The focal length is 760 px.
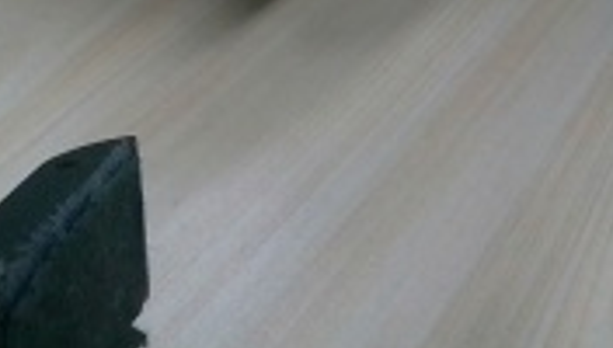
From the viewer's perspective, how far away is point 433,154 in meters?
0.19

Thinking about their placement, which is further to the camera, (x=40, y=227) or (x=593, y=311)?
(x=593, y=311)

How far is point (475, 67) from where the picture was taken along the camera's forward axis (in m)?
0.21

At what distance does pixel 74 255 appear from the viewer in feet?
0.26

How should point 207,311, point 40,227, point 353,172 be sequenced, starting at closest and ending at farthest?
point 40,227 < point 207,311 < point 353,172

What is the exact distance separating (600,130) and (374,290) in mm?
83

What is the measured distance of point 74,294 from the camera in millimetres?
80

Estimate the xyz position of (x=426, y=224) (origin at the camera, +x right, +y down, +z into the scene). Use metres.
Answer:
(0.029, 0.012, 0.179)

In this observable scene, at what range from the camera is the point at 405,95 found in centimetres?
20.4

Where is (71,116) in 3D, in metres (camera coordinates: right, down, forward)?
(-0.058, -0.014, 0.191)

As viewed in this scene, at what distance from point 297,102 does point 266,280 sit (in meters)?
0.05

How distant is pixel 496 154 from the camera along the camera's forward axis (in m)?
0.19

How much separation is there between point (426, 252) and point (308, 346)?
0.04 meters

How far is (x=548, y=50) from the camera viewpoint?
22.0cm

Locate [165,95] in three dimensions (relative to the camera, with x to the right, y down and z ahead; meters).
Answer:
(-0.036, -0.020, 0.198)

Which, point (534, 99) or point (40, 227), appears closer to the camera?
point (40, 227)

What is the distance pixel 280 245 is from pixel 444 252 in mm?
38

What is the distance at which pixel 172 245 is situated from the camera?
6.75 inches

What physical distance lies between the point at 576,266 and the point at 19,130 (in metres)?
0.14

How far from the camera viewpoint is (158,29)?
212 mm

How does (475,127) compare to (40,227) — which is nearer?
(40,227)

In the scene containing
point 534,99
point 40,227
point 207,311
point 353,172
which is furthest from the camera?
point 534,99
